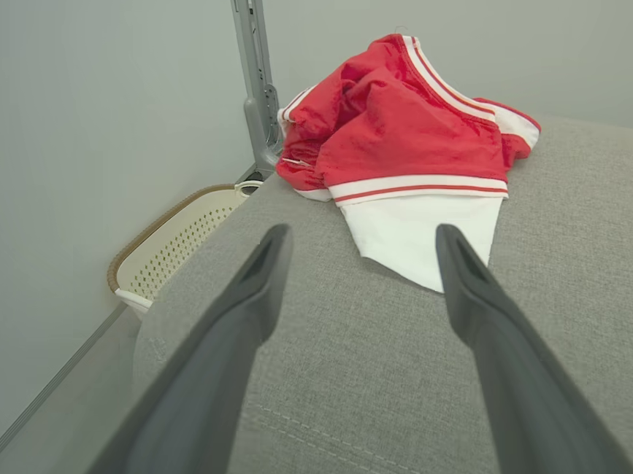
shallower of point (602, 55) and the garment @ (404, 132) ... garment @ (404, 132)
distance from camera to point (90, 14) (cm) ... 47
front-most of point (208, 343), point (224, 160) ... point (208, 343)
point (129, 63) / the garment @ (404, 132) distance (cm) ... 46
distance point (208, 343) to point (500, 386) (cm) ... 6
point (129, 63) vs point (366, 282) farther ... point (129, 63)
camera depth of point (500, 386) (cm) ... 6
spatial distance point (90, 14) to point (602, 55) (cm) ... 85
